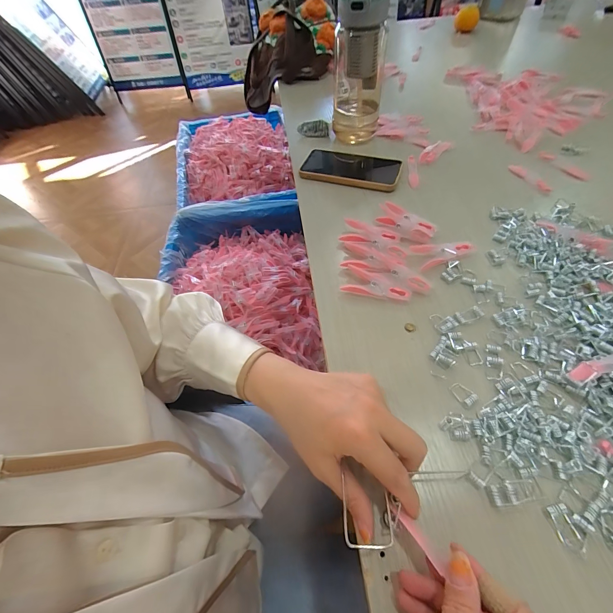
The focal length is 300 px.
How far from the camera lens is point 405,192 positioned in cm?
46.4

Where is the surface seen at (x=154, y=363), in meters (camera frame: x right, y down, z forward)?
(-0.155, 0.058, 0.310)

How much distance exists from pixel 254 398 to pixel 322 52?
0.802 metres

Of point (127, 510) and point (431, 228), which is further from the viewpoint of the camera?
point (431, 228)

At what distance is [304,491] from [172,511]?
0.849ft

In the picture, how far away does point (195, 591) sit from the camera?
22.1 centimetres

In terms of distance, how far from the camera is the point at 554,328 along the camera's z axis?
309mm

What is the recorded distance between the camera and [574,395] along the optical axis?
0.276m

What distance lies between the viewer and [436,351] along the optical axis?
303 mm

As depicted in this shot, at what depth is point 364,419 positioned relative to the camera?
0.709 feet

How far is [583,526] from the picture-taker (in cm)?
22.1

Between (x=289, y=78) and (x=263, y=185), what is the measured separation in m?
0.413

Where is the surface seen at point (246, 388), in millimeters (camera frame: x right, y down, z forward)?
(-54, 73, 273)

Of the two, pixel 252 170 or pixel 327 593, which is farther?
pixel 252 170

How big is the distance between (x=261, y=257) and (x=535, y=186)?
2.102 ft

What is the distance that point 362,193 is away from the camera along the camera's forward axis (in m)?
0.465

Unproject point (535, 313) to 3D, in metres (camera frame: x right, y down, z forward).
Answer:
(0.243, 0.007, 0.322)

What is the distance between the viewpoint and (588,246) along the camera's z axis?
0.355 metres

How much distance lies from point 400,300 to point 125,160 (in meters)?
2.418

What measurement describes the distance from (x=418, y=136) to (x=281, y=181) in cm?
68.3

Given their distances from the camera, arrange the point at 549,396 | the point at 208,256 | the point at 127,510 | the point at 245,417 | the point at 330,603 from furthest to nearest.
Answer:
the point at 208,256
the point at 245,417
the point at 330,603
the point at 549,396
the point at 127,510

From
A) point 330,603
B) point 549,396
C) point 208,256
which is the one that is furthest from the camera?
point 208,256

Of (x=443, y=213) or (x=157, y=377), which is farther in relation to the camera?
(x=443, y=213)
